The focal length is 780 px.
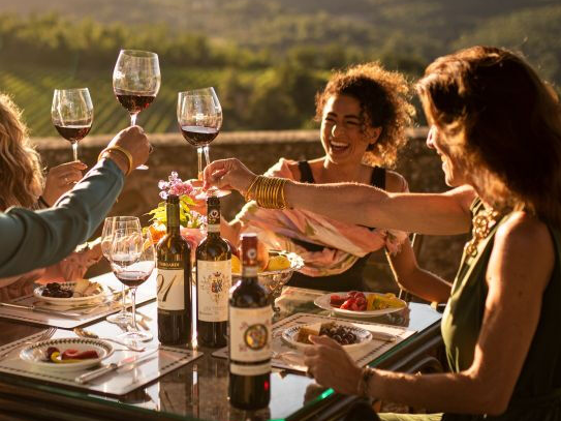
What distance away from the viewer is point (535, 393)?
1.90m

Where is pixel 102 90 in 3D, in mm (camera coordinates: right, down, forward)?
(-5000, -3380, 21680)

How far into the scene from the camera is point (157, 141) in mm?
6261

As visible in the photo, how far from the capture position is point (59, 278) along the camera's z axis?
2848 millimetres

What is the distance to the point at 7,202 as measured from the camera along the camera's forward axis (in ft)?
10.4

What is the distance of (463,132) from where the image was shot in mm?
1873

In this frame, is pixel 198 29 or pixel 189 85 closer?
pixel 189 85

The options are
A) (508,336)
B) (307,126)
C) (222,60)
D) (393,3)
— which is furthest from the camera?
(393,3)

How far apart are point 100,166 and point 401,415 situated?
1.05 metres

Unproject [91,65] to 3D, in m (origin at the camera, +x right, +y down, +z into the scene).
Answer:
(-5.79, -4.44, 23.56)

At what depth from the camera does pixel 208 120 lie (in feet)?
7.55

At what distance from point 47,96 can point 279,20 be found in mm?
16334

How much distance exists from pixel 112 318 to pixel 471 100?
4.06 ft

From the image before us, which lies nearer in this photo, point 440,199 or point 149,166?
point 440,199

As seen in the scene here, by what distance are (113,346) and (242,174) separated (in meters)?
0.75

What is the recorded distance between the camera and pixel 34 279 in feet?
9.47

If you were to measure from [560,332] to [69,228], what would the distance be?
3.68 ft

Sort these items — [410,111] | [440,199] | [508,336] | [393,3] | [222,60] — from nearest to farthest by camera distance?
[508,336] < [440,199] < [410,111] < [222,60] < [393,3]

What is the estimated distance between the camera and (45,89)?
2119 centimetres

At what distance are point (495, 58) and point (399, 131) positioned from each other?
1942 mm

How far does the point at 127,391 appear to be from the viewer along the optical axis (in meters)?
1.75

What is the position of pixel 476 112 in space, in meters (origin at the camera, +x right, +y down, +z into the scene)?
(0.45, -0.23, 1.86)

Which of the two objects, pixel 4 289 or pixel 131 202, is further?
pixel 131 202
